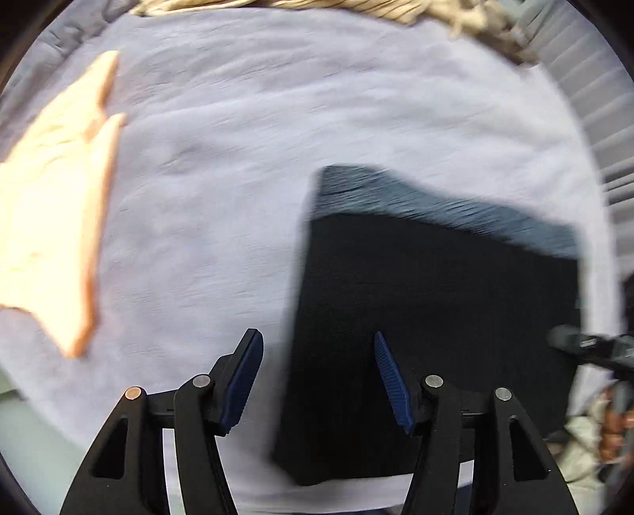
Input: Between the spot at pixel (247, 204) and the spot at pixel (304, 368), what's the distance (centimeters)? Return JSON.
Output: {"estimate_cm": 10.1}
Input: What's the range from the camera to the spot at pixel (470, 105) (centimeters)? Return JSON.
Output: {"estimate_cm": 17.1}
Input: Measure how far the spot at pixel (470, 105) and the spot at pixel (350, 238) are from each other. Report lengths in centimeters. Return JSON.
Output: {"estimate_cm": 20.2}
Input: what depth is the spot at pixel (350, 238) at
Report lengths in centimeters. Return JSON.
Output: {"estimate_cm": 14.3}
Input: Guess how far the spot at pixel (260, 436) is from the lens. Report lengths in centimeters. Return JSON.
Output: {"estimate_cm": 12.2}
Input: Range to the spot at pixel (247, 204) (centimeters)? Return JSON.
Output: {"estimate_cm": 14.0}
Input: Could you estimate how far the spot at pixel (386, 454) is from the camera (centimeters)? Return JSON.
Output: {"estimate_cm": 11.7}
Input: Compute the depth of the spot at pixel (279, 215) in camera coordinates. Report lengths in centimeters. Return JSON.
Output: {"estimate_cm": 14.3}
